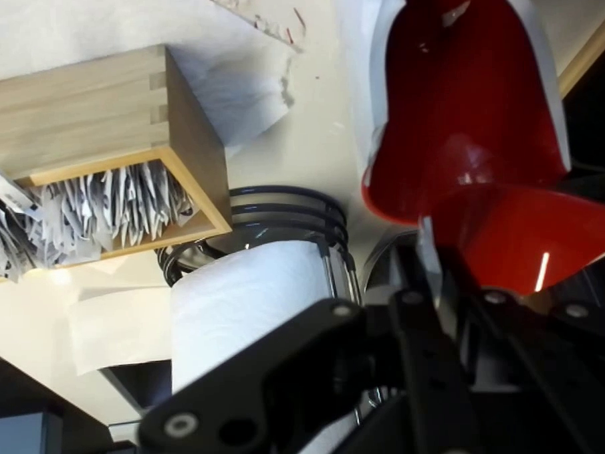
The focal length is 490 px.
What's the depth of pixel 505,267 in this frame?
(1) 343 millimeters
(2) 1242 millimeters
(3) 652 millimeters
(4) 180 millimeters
(4) 180 millimeters

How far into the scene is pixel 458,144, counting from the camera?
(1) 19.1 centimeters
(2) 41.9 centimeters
(1) 19.1 centimeters

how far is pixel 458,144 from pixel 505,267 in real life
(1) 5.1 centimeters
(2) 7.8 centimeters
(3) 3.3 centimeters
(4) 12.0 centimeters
(1) 5.1 centimeters

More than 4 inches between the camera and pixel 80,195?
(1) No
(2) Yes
(2) Yes

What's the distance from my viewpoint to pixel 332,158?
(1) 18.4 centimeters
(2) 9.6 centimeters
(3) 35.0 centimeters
(3) 35.0 centimeters

